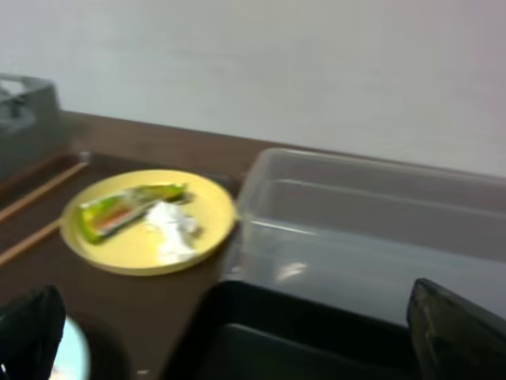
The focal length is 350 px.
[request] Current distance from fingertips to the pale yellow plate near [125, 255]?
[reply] 11.0 in.
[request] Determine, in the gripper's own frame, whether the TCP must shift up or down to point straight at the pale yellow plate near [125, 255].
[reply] Down.
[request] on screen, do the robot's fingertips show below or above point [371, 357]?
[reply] Above.
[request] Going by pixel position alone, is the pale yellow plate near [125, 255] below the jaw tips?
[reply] No.
